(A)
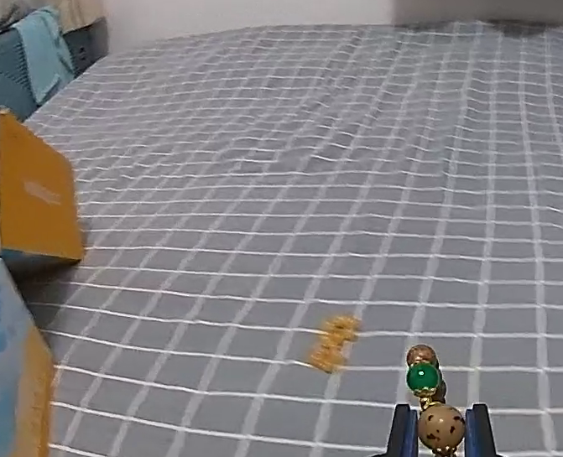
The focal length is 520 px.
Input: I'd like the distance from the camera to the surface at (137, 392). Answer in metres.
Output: approx. 0.39 meters
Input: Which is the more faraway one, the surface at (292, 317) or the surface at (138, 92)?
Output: the surface at (138, 92)
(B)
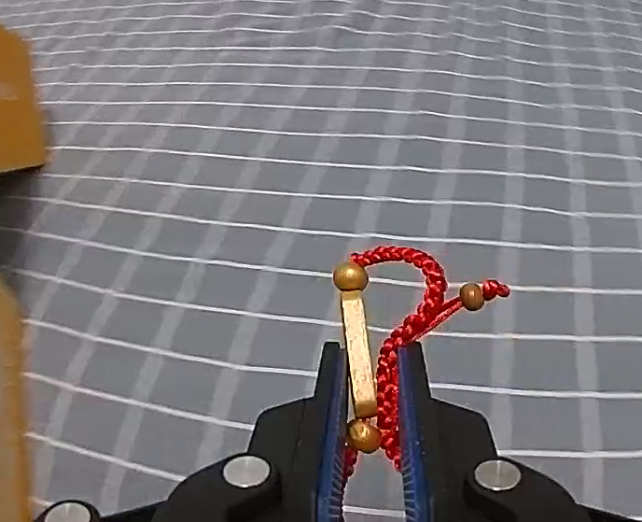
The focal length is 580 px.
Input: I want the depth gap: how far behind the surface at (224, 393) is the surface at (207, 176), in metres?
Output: approx. 0.13 meters
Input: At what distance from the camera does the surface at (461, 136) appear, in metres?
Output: approx. 0.45 meters
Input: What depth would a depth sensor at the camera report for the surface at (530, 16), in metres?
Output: approx. 0.59 meters
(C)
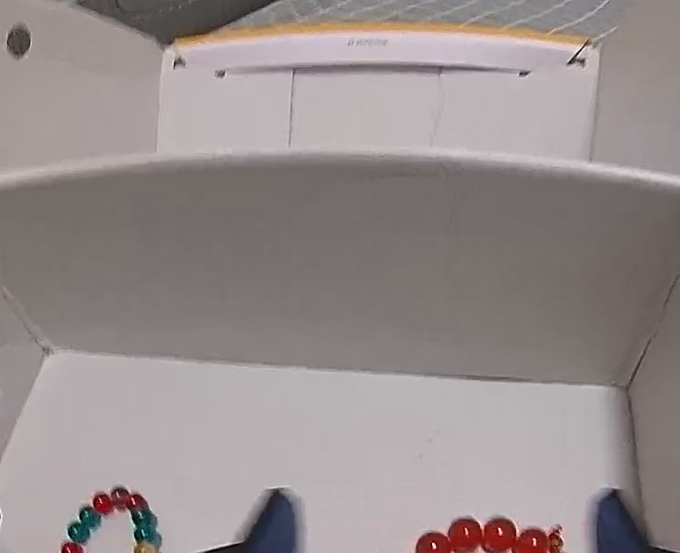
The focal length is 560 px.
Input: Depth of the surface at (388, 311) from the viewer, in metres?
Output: approx. 0.23 meters
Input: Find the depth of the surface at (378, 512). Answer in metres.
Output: approx. 0.21 meters
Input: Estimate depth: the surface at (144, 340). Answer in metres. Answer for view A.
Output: approx. 0.44 meters
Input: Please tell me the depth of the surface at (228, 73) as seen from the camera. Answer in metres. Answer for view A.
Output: approx. 1.07 meters
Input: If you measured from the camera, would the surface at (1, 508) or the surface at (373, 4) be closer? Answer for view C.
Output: the surface at (1, 508)
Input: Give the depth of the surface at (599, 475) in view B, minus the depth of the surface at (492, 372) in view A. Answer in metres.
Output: -0.08 meters
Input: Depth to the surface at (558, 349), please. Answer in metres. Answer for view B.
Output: approx. 0.31 meters
